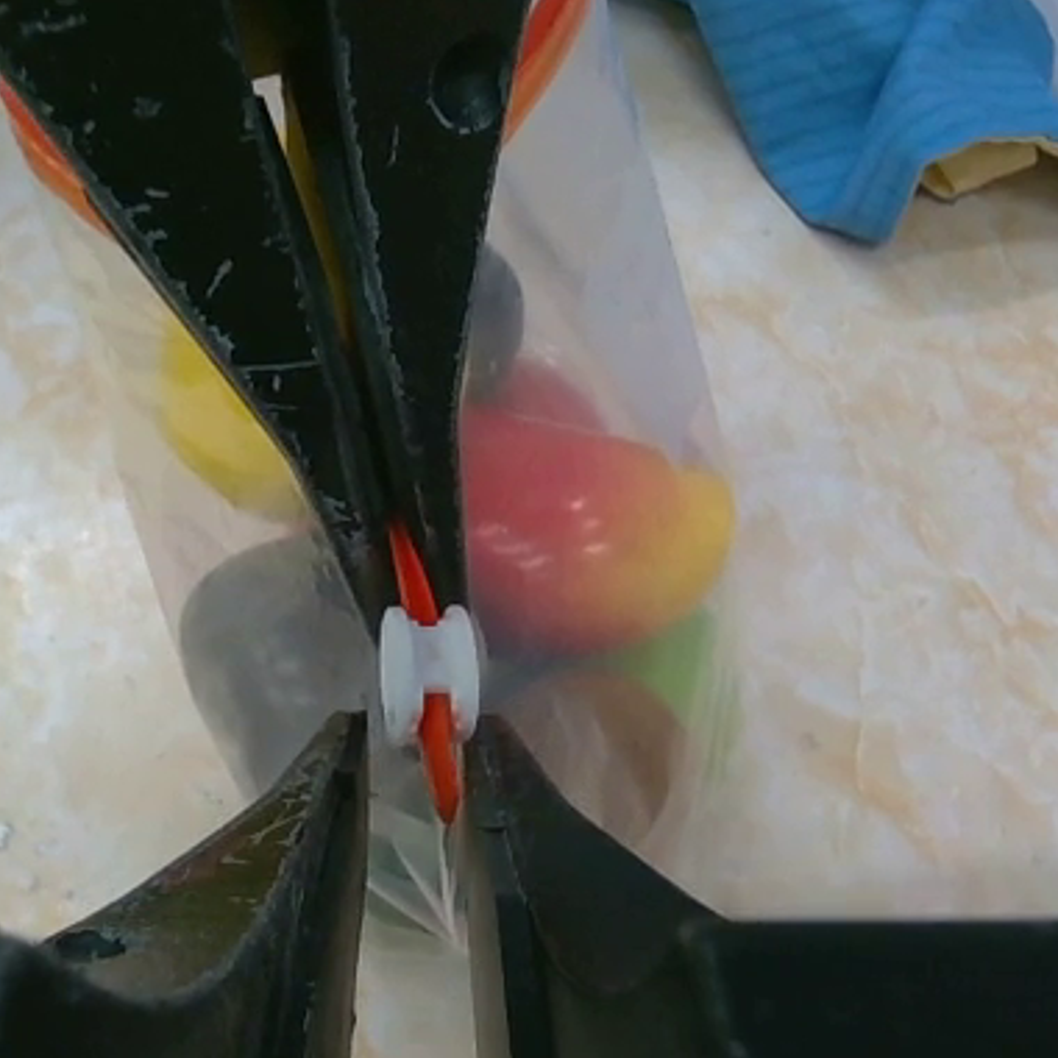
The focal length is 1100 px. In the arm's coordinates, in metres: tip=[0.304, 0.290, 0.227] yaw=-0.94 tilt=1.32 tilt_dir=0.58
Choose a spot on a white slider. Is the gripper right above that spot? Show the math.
White slider: pixel (427, 672)
Going straight down, the gripper lands at: (418, 733)
Gap right in the picture: about -0.002 m
Gap up in the picture: about 0.001 m
Picture right, in the arm's axes = (cos(yaw), sin(yaw)) = (cos(-0.94), sin(-0.94)) = (0.590, -0.808)
Picture up, in the arm's axes = (-sin(yaw), cos(yaw)) = (0.808, 0.590)
Move = gap right * picture right + gap up * picture up = -0.002 * (0.590, -0.808) + 0.001 * (0.808, 0.590) = (0.000, 0.002) m
New position = tip + move = (0.304, 0.290) + (0.000, 0.002) = (0.304, 0.292) m
Length of the move = sqrt(0.000^2 + 0.002^2) = 0.002 m
Lined up (within 0.02 m)? 0.002 < 0.02, so yes
